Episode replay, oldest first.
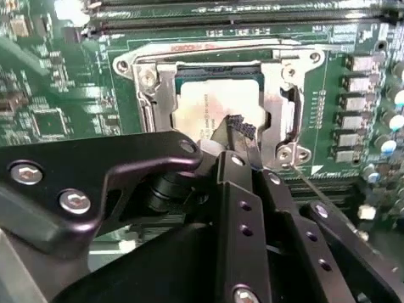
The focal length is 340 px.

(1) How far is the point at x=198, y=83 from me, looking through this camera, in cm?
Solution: 16.2 cm
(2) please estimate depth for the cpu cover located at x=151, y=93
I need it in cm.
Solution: 17.0 cm
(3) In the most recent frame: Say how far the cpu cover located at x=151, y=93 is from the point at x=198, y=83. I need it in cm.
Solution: 2.5 cm
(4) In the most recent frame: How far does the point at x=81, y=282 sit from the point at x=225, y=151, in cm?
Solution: 7.7 cm
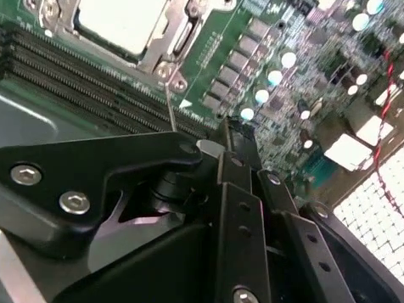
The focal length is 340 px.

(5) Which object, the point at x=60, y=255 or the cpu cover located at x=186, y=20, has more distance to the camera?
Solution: The cpu cover located at x=186, y=20
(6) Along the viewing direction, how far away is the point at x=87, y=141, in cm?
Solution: 9.5 cm
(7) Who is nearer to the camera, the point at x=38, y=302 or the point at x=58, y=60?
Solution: The point at x=38, y=302
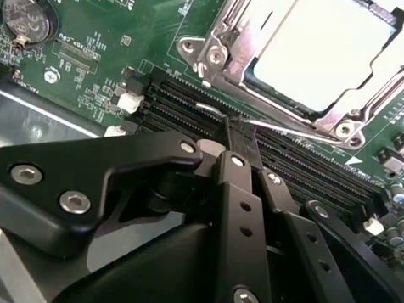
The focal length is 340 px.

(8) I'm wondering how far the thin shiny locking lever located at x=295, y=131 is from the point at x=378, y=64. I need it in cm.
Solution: 4.7 cm
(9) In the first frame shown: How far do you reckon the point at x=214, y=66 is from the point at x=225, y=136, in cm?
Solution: 3.7 cm
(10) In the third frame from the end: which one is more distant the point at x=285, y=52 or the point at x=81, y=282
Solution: The point at x=285, y=52
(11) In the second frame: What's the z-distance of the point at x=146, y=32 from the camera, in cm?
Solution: 18.6 cm
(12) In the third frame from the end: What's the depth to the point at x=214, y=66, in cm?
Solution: 16.2 cm
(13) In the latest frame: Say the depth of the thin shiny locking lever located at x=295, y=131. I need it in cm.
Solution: 16.5 cm
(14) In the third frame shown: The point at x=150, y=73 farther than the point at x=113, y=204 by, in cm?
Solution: 5.4 cm
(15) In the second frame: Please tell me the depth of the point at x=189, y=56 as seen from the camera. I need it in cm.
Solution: 19.9 cm
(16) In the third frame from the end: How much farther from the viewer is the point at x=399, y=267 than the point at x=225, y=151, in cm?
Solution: 7.0 cm
